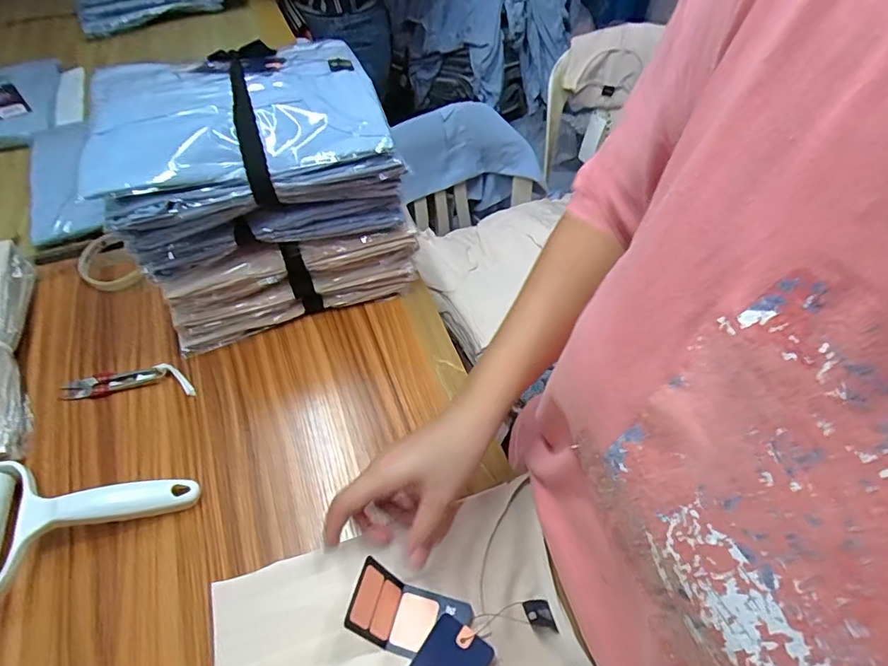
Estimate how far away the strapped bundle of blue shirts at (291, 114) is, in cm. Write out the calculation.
Edge pixels: (78, 169), (387, 120)
Actual span: about 29.2 cm
Span in the image = sqrt((387 - 78)^2 + (169 - 120)^2) = 313 px
Focal length: about 510 px
Depth = focal length * actual span / span in the image = 510 * 29.2 / 313 = 47.6 cm
